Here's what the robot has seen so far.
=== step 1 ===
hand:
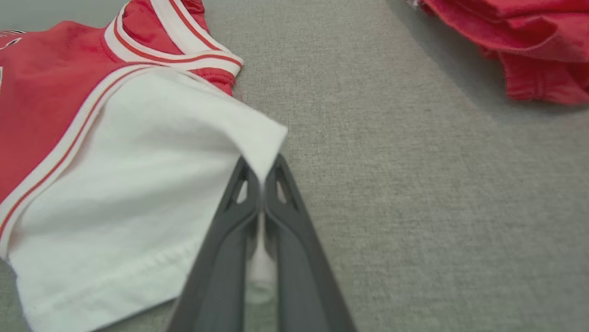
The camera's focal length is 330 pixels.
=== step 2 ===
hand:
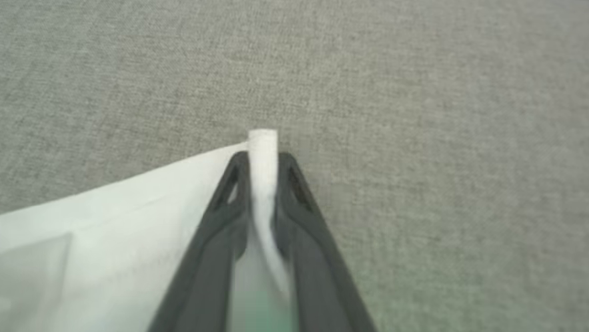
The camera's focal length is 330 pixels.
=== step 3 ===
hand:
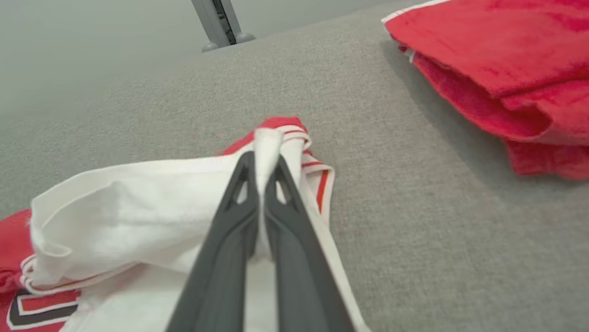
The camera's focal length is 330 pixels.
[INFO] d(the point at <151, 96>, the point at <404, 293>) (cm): 28.5
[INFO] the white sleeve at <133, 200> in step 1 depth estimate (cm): 12.3
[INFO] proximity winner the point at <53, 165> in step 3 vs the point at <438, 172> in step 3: point at <438, 172> in step 3
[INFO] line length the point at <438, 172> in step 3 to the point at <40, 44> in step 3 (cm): 79.4
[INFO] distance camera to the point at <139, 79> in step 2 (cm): 13.0
